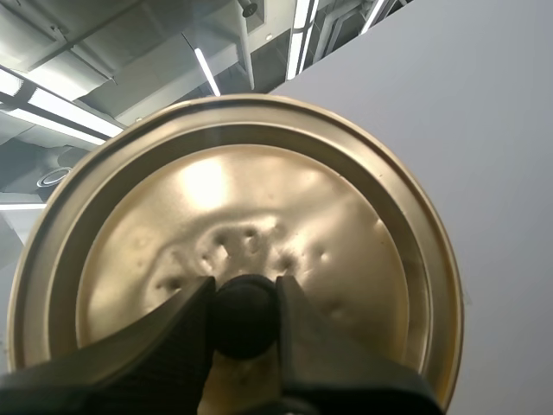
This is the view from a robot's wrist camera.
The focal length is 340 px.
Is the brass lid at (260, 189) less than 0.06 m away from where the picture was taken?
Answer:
Nope
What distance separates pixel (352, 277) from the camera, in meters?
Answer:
Pixel (352, 277) sits about 0.136 m away.
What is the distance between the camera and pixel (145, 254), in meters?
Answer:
About 0.132 m from the camera.
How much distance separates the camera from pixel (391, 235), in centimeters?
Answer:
I'd estimate 14.1 cm.
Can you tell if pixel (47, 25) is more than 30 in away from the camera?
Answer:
Yep
